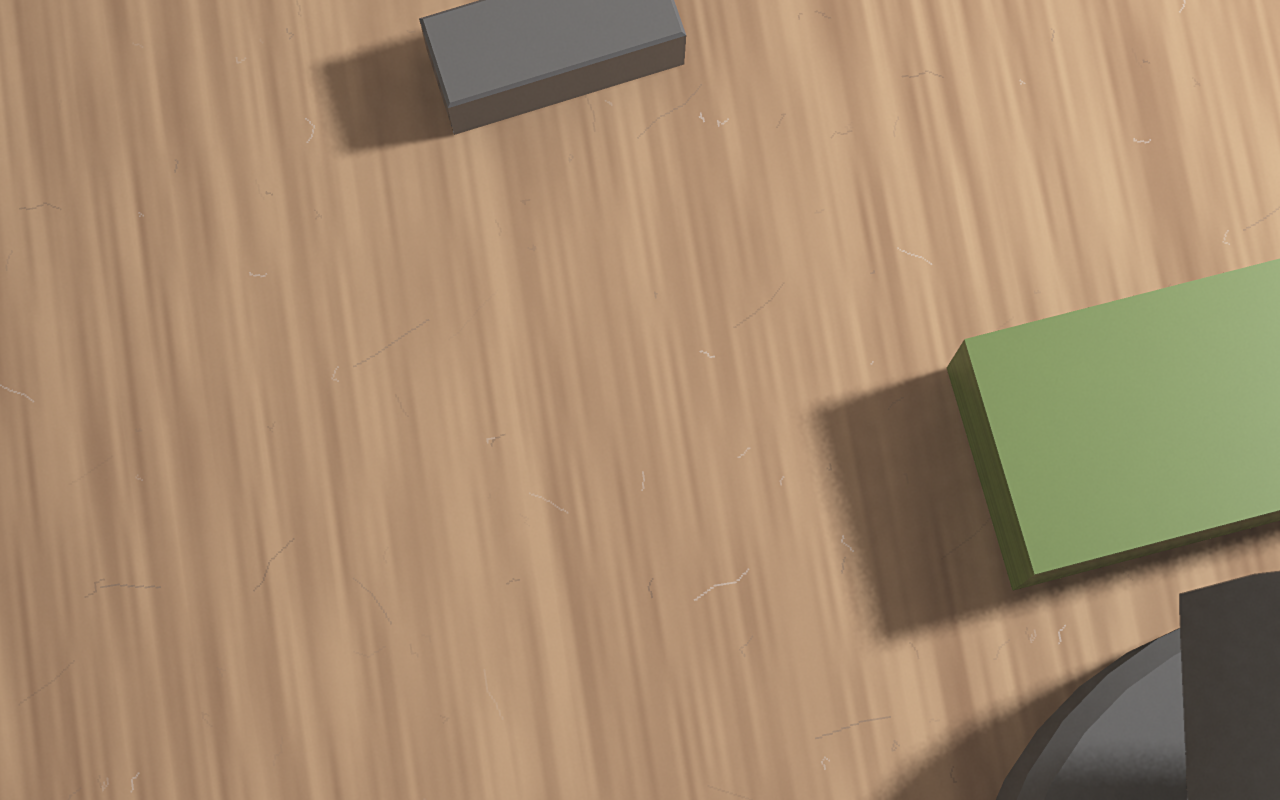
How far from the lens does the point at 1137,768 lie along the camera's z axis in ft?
1.374

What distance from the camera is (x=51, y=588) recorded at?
46.0 centimetres

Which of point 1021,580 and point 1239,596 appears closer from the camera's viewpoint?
point 1239,596

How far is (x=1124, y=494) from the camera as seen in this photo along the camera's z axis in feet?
1.439

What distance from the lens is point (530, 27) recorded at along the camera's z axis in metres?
0.465

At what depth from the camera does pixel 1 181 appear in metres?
0.477

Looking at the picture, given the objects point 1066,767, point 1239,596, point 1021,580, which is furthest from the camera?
point 1021,580

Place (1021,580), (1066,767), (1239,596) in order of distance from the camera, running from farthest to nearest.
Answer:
(1021,580) > (1066,767) > (1239,596)

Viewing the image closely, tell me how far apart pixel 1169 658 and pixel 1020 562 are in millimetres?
37

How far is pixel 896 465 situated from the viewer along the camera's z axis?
46.6 cm

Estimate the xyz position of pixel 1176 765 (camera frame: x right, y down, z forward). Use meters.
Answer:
(0.099, 0.067, 0.419)

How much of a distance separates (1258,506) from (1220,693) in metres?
0.124

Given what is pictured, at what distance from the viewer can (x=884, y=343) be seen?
47.1 cm

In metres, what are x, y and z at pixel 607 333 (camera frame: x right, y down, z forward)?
(-0.007, -0.014, 0.471)

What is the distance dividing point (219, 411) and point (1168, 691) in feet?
0.645

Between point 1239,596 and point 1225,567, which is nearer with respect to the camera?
point 1239,596

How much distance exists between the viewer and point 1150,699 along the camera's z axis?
16.59 inches

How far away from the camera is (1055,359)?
0.444m

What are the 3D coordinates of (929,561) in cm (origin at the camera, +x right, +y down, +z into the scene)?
(5.9, 3.3, 46.2)

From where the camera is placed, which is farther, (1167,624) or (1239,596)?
(1167,624)

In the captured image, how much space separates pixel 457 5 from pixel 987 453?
14.8 centimetres

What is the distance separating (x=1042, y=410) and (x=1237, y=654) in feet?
0.423

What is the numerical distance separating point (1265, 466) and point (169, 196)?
0.752 ft
